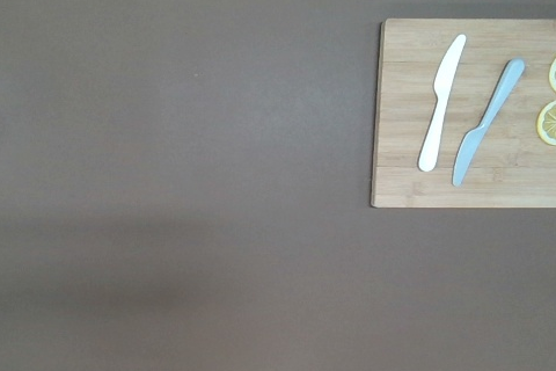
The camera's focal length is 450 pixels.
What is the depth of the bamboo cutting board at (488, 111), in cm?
57.8
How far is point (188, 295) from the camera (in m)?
0.64
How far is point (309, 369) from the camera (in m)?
0.66
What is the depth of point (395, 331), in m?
0.65
